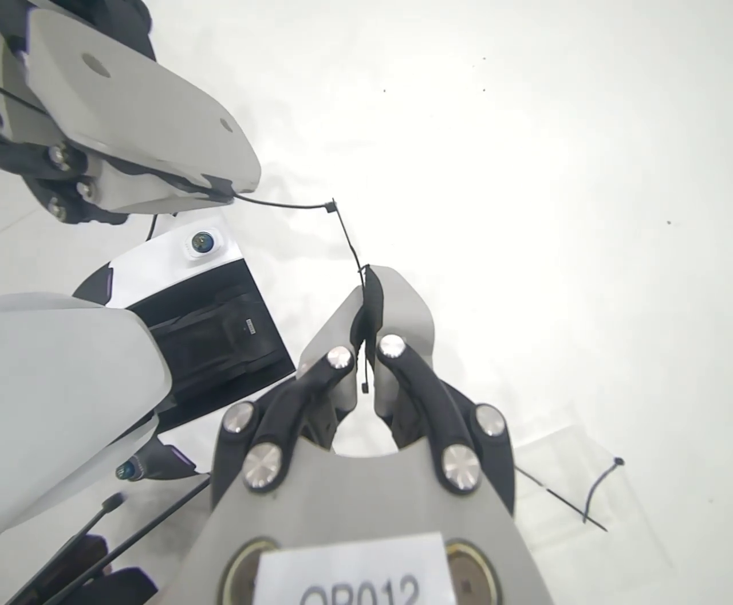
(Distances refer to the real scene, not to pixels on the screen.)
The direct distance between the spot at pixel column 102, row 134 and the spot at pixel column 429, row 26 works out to 302 mm.
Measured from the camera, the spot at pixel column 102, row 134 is 61 mm away.
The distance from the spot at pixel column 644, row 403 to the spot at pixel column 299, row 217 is 360 mm.
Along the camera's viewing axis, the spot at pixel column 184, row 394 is 698 mm out.
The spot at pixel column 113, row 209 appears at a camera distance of 91 mm.
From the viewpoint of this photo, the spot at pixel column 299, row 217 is 256 mm away.
